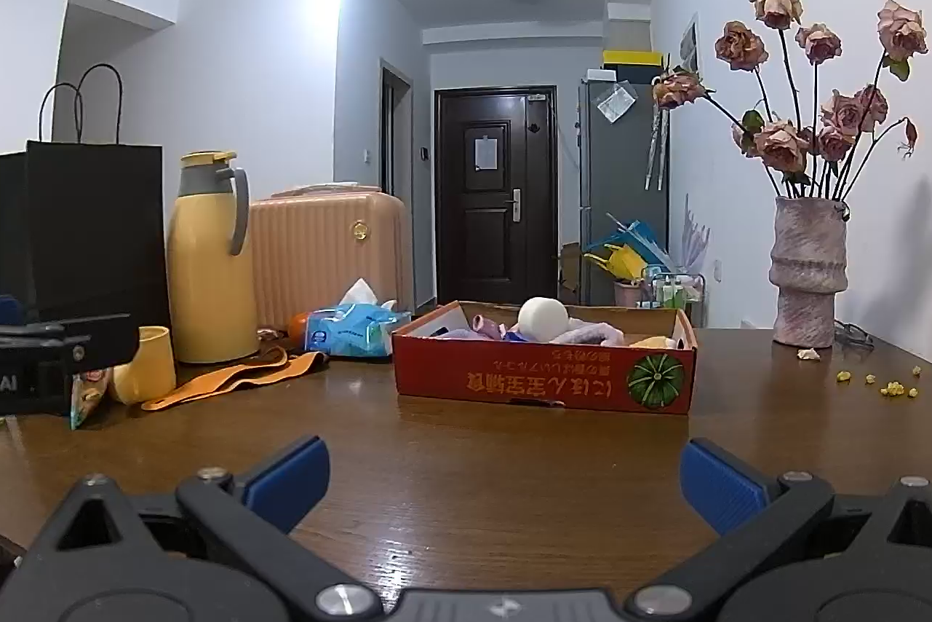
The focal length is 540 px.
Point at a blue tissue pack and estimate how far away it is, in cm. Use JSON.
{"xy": [353, 333], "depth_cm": 74.1}
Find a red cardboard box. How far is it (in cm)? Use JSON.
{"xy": [542, 382], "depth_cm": 56.4}
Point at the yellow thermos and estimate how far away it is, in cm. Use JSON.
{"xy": [207, 261], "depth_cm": 69.1}
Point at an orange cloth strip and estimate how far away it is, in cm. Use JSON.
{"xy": [236, 377], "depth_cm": 64.4}
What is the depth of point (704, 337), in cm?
86.6
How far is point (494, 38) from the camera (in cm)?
461.8
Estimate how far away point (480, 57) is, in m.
4.844
